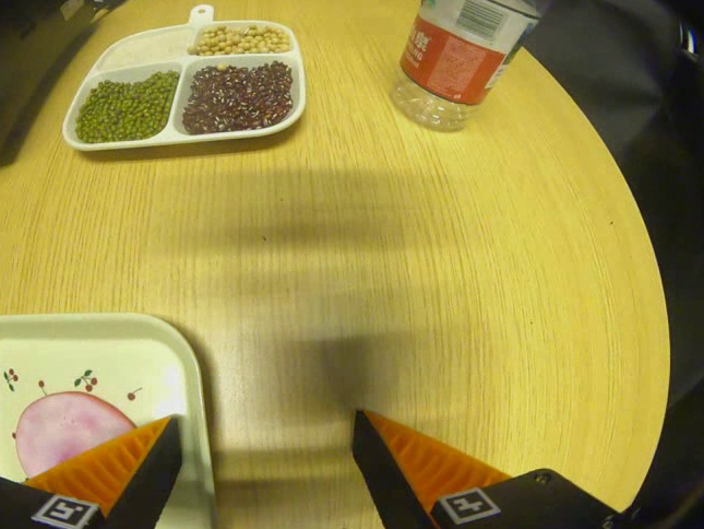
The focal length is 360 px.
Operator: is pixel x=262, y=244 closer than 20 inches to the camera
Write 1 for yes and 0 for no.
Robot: 1
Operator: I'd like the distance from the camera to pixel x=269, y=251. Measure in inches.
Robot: 6.4 inches
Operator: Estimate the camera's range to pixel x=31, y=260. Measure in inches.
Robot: 5.2 inches
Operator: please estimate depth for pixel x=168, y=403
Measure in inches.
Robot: 5.0 inches
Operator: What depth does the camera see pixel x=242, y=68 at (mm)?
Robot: 189 millimetres
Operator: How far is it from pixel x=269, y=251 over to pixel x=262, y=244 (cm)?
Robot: 0.6 centimetres
